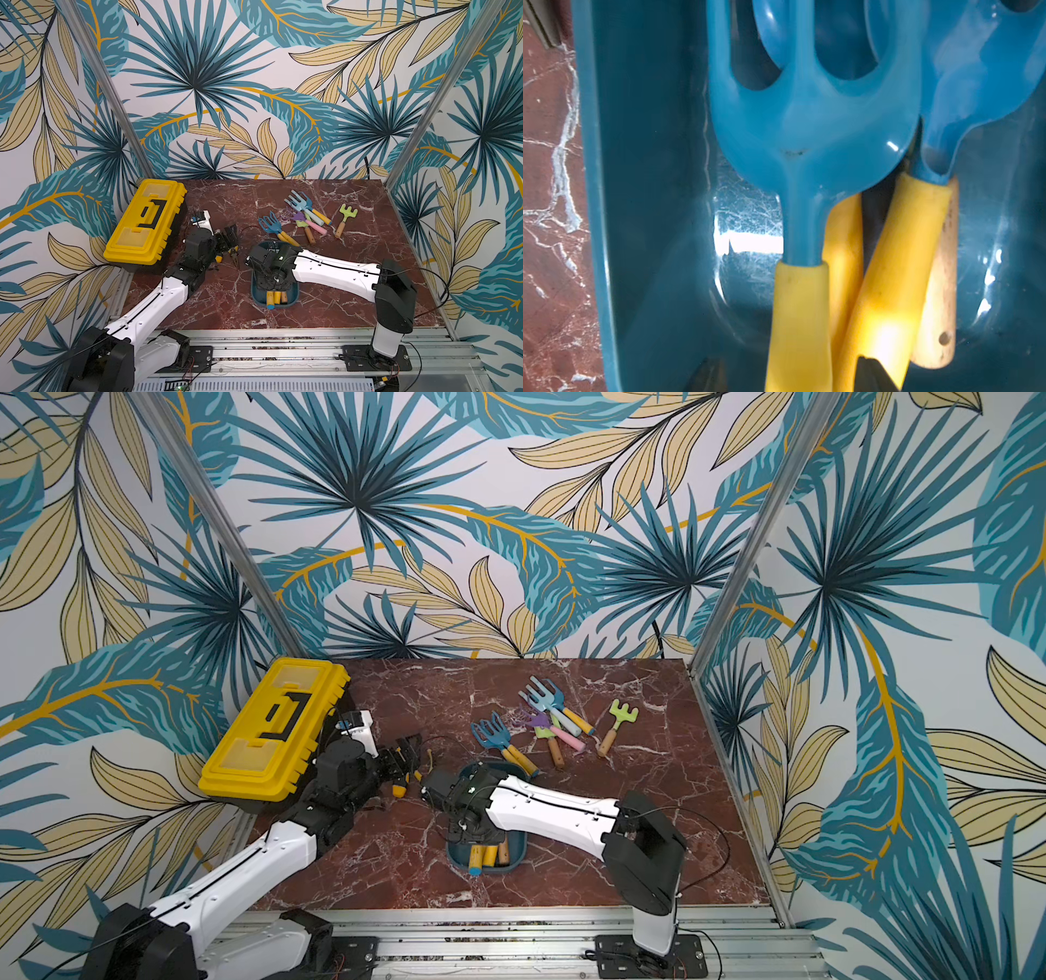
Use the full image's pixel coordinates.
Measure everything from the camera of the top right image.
Query: Depth estimate for the box at (x=639, y=189), please. I need it in mm. No need to be exact.
Result: 122 mm.
Query: Quick one: depth of the surface at (x=550, y=194)? I need it in mm. No need to be exact.
Result: 184 mm.
Query: I need the actual distance from the surface at (x=996, y=14) to the box at (x=639, y=189), not the on-screen one. I need it in mm. No need to be exact.
Result: 126 mm.
Query: Quick one: the surface at (x=726, y=350) or the surface at (x=996, y=14), which is farther out from the camera?
Result: The surface at (x=726, y=350).
Query: Where along the depth axis is the surface at (x=845, y=376), counting from the camera? I need it in mm. No need to be exact.
Result: 132 mm.
Query: Tell me how far it is between the surface at (x=726, y=350) and the surface at (x=769, y=301). I need it in mm. No need to be exact.
Result: 29 mm.
Query: How far is the surface at (x=976, y=302) from me, looking through this camera? I need it in mm. No need to be exact.
Result: 169 mm.
